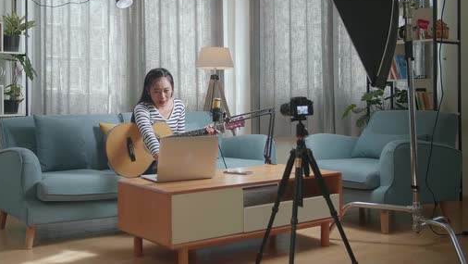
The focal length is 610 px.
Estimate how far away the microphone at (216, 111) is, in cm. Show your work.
Opposite edges: (215, 97), (216, 123)
True span parallel to the image plane ~ 13.1 cm
Apparent span = sqrt((216 - 215)**2 + (123 - 97)**2) = 26 px
Distance from the camera = focal length * true span / apparent span = 610 * 13.1 / 26 = 307.3 cm
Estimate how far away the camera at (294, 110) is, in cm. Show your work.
Opposite edges: (279, 109), (313, 108)
True span parallel to the image plane ~ 13.9 cm
Apparent span = sqrt((313 - 279)**2 + (109 - 108)**2) = 34 px
Distance from the camera = focal length * true span / apparent span = 610 * 13.9 / 34 = 249.4 cm
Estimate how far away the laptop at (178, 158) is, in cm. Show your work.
Opposite edges: (146, 177), (214, 174)
True span parallel to the image plane ~ 33.8 cm
Apparent span = sqrt((214 - 146)**2 + (177 - 174)**2) = 68 px
Distance from the camera = focal length * true span / apparent span = 610 * 33.8 / 68 = 303.2 cm
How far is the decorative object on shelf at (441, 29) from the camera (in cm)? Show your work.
Opposite edges: (441, 19), (441, 39)
True span parallel to the image plane ~ 14.8 cm
Apparent span = 39 - 19 = 20 px
Distance from the camera = focal length * true span / apparent span = 610 * 14.8 / 20 = 451.4 cm
